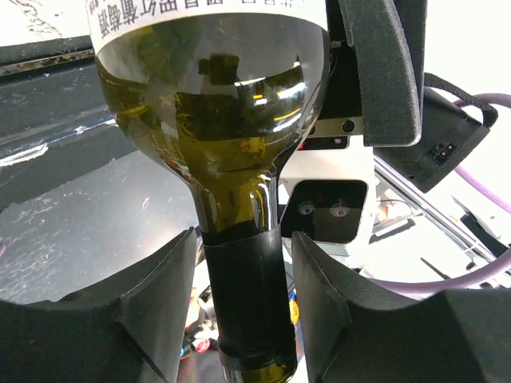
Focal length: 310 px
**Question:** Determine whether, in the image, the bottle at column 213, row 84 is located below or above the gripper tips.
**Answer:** Above.

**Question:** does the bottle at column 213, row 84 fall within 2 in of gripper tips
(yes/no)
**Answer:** No.

